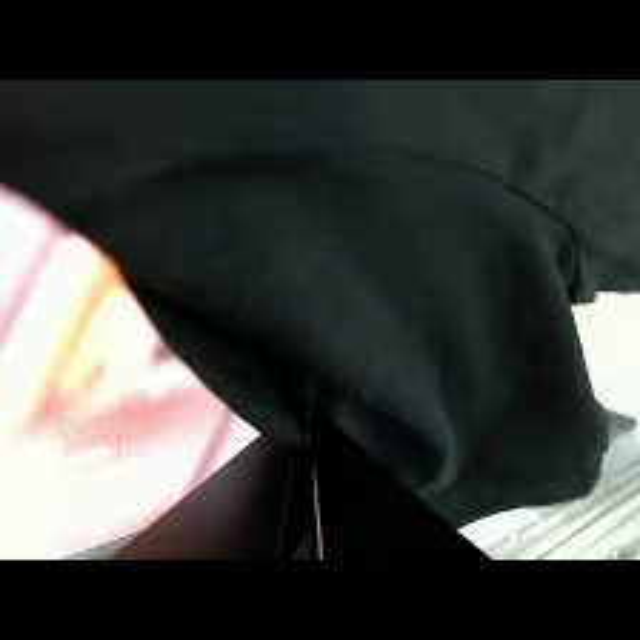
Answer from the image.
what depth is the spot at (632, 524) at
about 18.8 in
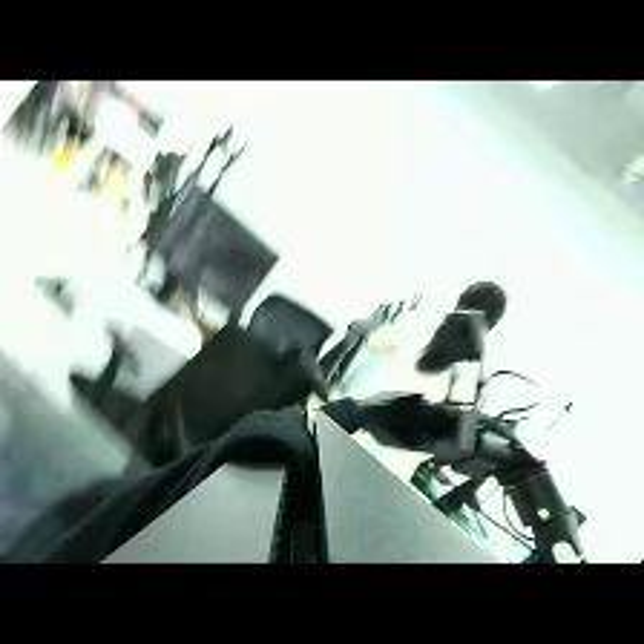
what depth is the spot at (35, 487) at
about 39.9 in
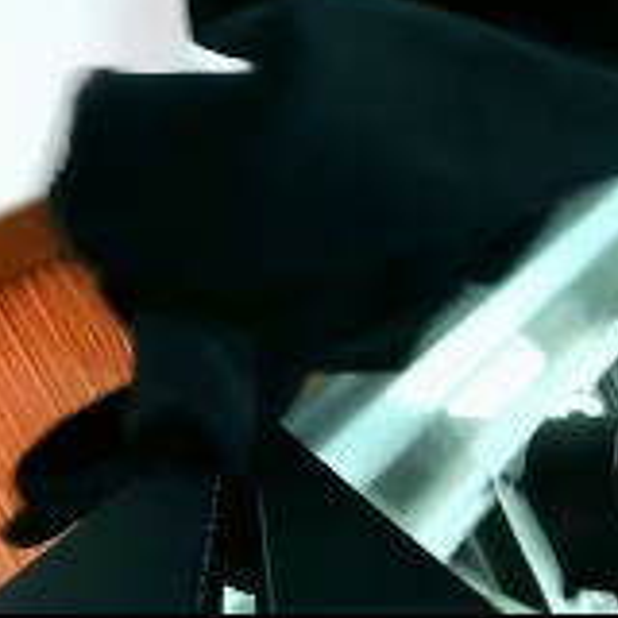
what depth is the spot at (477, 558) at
about 26.7 in
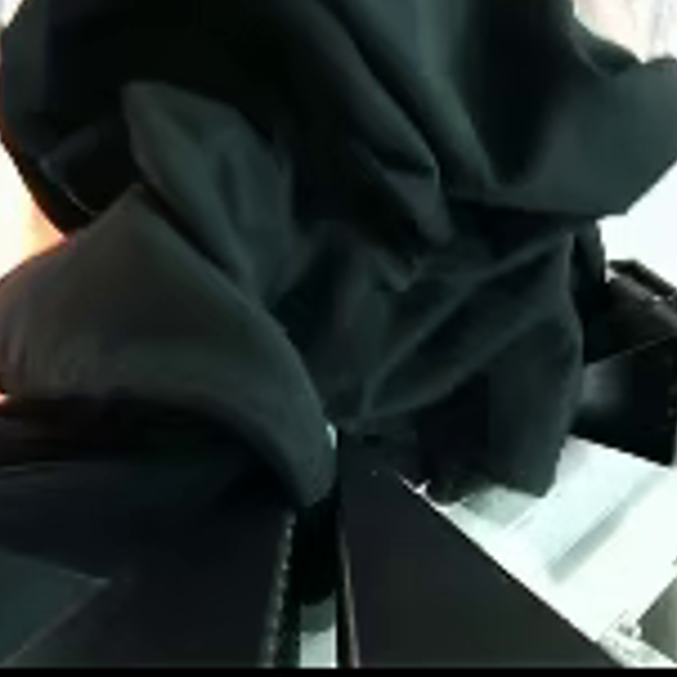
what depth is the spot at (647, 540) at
about 26.9 in
